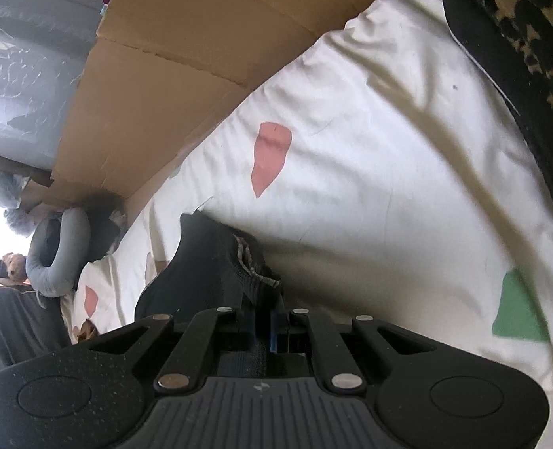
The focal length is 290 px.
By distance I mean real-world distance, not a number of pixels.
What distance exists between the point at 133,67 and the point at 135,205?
0.405 m

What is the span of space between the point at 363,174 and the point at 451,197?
0.225 feet

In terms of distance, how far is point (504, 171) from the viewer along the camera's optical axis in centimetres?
12.3

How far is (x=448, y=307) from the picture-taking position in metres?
0.135

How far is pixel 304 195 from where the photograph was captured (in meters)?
0.236

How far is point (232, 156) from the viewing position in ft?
1.084

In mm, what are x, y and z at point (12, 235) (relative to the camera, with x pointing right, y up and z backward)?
(-804, -33, -626)

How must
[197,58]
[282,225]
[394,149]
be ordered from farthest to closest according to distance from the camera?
1. [197,58]
2. [282,225]
3. [394,149]

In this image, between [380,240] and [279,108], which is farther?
[279,108]

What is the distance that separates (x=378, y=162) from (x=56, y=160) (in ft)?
2.060

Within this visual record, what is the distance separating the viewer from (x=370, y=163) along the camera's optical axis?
0.194 m

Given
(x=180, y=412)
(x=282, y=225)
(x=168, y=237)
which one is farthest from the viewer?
(x=168, y=237)

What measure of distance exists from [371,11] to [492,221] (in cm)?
20.6

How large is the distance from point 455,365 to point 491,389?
1.3 cm

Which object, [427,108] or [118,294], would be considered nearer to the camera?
[427,108]

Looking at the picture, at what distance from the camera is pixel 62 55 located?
30.8 cm

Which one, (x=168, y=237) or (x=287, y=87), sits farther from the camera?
(x=168, y=237)

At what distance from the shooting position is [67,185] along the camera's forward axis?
0.596 m

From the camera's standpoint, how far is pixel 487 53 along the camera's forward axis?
0.117 metres

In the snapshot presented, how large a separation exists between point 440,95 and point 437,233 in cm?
9.0

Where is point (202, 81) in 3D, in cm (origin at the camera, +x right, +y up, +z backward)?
(-9.0, 17.8, -32.6)

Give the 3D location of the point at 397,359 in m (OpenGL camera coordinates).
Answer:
(0.030, -0.033, -0.063)

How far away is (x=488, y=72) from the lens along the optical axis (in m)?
0.124
